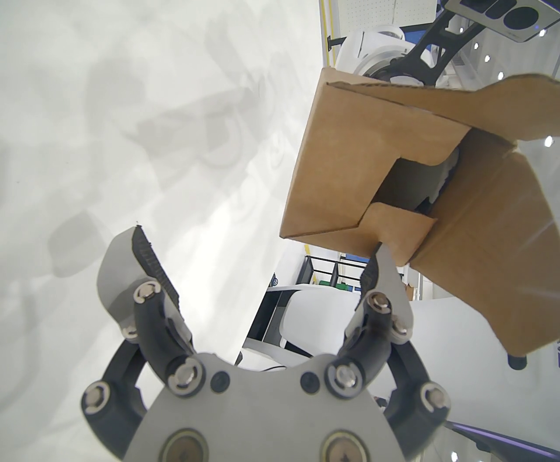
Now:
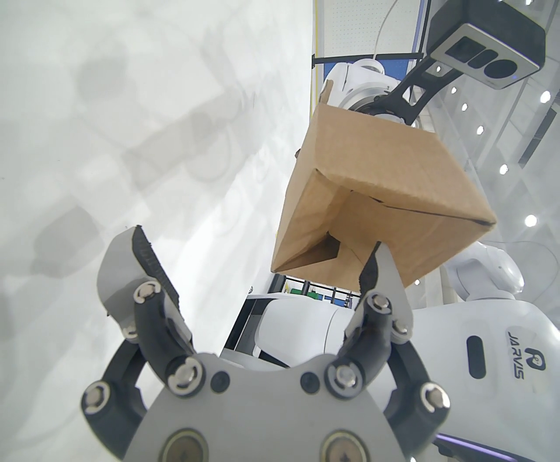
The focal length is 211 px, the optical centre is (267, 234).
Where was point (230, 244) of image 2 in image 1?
[247, 235]
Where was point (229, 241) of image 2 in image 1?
[246, 232]
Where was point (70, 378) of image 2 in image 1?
[95, 364]
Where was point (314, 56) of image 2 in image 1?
[330, 37]
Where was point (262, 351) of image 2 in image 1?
[288, 342]
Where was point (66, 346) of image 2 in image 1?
[89, 334]
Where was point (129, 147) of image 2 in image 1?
[136, 141]
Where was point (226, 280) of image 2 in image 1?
[245, 270]
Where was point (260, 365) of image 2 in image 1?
[286, 356]
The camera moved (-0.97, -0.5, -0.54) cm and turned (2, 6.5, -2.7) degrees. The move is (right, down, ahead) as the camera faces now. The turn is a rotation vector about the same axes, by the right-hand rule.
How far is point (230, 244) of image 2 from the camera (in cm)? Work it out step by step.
Same point in image 1: (247, 235)
Lens distortion: small
With the camera's turn undone = (247, 235) rotated by (-2, -6.5, 2.7) degrees = (222, 241)
Disparity in x = 222 - 230 = -8 px, too small to triangulate
Depth ≈ 30.6 cm
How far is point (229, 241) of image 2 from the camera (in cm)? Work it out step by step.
Same point in image 1: (246, 232)
Lens distortion: small
With the camera's turn undone = (246, 232) rotated by (-2, -6.5, 2.7) degrees = (221, 238)
Disparity in x = 221 - 229 = -8 px, too small to triangulate
Depth ≈ 30.2 cm
